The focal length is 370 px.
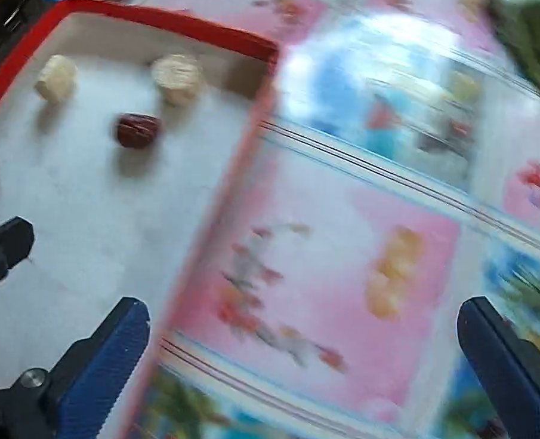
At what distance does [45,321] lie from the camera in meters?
0.176

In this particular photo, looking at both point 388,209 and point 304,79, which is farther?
point 304,79

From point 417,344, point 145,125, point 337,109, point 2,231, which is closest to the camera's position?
point 2,231

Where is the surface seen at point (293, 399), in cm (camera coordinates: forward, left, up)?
(16.7, -1.0, -9.0)

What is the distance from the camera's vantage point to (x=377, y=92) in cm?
23.7

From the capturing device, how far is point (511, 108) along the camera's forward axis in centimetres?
23.2

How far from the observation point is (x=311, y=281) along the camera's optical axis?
0.624 ft

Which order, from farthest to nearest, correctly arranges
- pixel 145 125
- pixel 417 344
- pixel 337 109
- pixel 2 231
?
pixel 337 109, pixel 145 125, pixel 417 344, pixel 2 231

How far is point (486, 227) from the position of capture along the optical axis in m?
0.197

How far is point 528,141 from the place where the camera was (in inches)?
8.66

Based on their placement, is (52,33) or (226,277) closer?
(226,277)

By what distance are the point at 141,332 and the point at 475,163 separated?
0.218m

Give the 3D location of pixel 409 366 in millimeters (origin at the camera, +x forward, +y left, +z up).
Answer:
(170, -71, -77)

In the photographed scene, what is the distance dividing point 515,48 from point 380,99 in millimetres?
163

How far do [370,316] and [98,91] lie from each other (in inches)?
8.99

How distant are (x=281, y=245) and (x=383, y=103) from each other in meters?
0.122

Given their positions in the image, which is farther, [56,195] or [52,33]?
[52,33]

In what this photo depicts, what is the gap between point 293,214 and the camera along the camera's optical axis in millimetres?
205

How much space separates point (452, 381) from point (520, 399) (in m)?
0.119

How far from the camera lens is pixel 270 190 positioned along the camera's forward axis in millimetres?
211

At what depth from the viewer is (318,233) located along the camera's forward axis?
200mm

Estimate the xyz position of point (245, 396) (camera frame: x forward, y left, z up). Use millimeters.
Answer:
(168, 14, -88)
